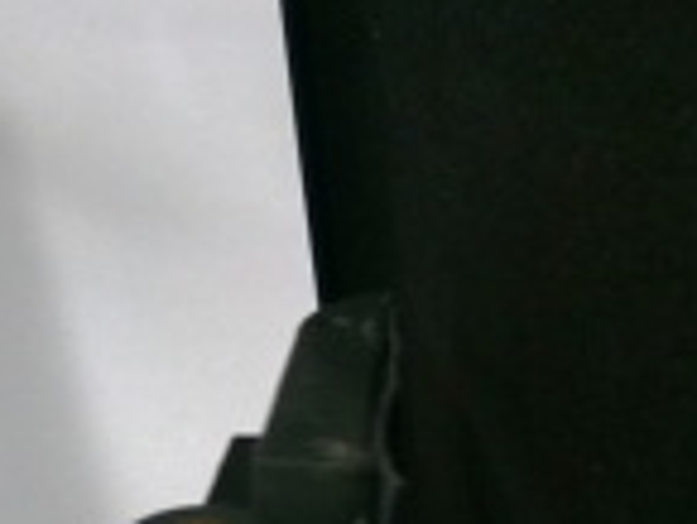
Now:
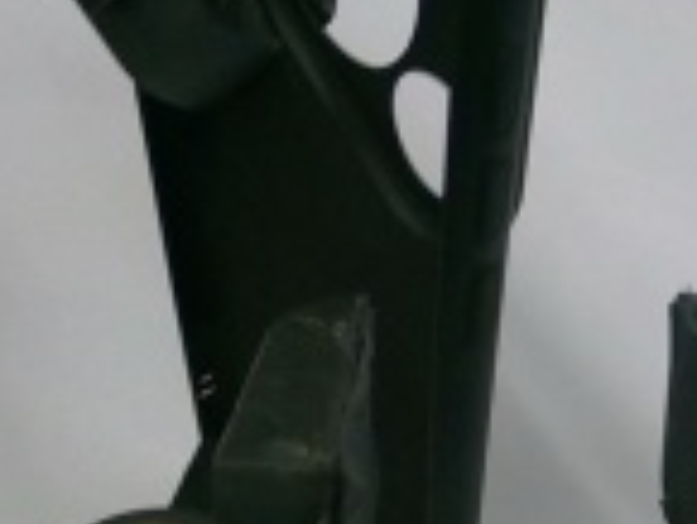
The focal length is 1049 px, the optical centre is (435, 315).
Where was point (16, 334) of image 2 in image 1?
[219, 227]
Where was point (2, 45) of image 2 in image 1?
out of view
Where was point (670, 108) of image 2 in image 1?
out of view
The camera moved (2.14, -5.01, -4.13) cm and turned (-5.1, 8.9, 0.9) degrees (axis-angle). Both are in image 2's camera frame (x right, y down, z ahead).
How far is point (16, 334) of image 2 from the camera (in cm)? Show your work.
Same point in image 1: (219, 227)
Lens distortion: small
Without the rotation = (219, 227) rotated by (5.1, -8.9, -0.9) degrees = (36, 130)
Disparity in y = 130 - 334 = -204 px
Pixels from centre = 130 - 315 = -185 px
Depth = (focal length * move down - pixels from centre * move ahead) / disparity = (1049 * (-5.01) - (-185) * (-4.13)) / (-204) = (-5255.49 - 764.05) / (-204) = -6019.54 / (-204) = 29.5 cm
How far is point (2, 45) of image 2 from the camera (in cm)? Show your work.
Same point in image 1: out of view, so can't triangulate
Depth ~ 39.0 cm
